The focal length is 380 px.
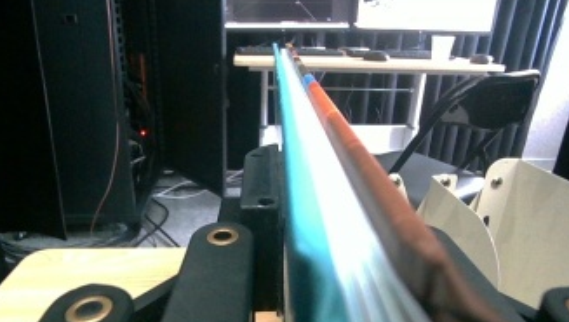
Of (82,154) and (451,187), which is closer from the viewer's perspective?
(451,187)

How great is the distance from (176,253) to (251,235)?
0.412 meters

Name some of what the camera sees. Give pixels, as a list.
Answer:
- book [331,185]

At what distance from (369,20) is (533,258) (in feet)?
5.325

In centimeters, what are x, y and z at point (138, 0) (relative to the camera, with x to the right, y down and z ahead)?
(-70.0, -76.5, 177.3)

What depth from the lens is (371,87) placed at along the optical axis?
6.824 feet

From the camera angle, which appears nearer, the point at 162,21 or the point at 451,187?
the point at 451,187

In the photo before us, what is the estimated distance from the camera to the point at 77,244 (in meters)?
1.389

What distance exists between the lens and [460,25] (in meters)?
1.769

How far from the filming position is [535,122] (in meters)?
2.230

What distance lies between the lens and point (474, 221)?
0.270 m

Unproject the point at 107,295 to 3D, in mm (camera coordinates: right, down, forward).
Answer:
(-31, 23, 63)

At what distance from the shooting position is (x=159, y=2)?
1.751 m

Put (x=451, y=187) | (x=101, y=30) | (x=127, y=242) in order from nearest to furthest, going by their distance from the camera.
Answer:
(x=451, y=187)
(x=101, y=30)
(x=127, y=242)

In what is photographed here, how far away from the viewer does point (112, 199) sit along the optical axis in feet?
4.703

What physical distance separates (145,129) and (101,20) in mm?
794

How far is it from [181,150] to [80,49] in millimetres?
777

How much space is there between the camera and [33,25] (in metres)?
1.080
